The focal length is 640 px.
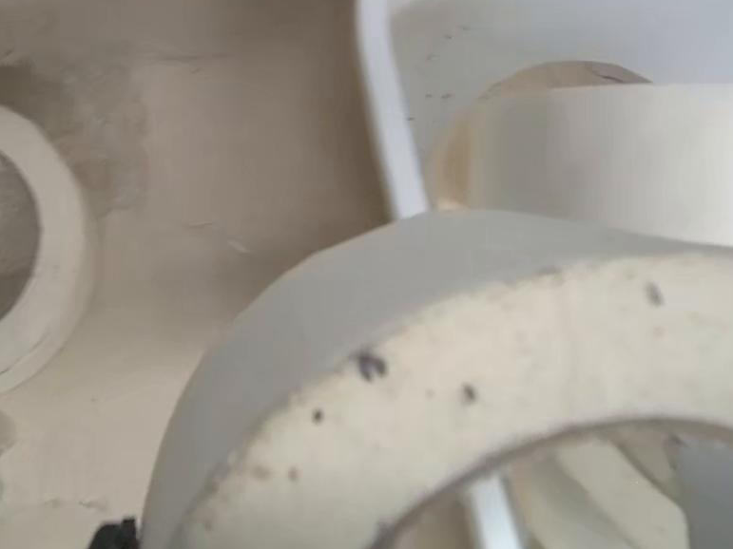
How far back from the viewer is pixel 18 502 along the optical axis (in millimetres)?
249

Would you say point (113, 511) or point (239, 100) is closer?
point (113, 511)

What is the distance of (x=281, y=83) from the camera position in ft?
0.97

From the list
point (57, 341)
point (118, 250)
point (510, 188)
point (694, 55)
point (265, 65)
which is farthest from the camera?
point (694, 55)

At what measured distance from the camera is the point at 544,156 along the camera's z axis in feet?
0.62

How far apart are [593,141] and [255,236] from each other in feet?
0.49

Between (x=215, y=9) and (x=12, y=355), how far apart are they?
0.18 metres

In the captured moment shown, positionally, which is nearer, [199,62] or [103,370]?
[103,370]

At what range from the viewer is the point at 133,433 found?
0.859 feet

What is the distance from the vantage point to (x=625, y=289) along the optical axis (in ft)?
0.24

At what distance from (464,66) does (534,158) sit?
0.13 m

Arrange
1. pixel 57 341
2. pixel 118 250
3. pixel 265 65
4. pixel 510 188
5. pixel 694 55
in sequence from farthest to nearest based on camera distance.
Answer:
pixel 694 55
pixel 265 65
pixel 118 250
pixel 57 341
pixel 510 188

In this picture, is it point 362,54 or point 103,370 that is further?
point 103,370

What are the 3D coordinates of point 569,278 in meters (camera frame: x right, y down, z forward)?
(0.019, 0.000, 0.072)

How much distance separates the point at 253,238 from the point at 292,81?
0.242 feet

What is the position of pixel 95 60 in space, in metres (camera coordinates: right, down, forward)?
(-0.129, -0.096, 0.279)

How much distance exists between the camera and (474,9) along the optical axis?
0.31 m

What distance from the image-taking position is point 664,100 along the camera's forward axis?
0.573 feet

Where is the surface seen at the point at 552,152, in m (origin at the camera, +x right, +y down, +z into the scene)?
(0.048, -0.032, 0.188)

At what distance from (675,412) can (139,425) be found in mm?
228

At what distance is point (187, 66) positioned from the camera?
0.943 ft

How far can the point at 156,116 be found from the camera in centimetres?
28.2

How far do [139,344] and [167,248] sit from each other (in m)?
0.04
